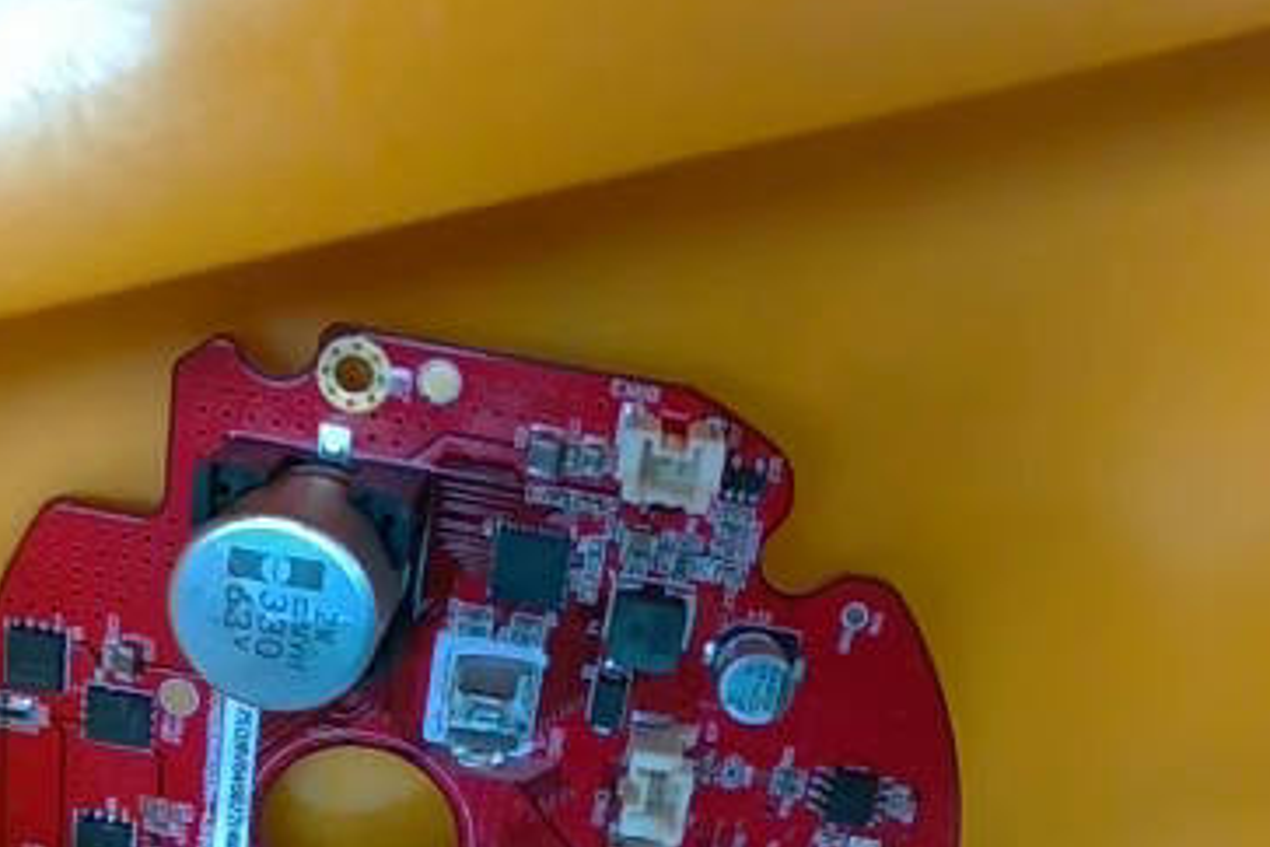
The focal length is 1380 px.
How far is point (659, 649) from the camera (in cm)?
11.3
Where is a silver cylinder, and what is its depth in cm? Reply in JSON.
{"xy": [292, 589], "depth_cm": 10.1}
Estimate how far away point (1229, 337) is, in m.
0.125
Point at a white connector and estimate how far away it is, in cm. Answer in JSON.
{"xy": [648, 463], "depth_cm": 10.6}
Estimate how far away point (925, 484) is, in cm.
12.8
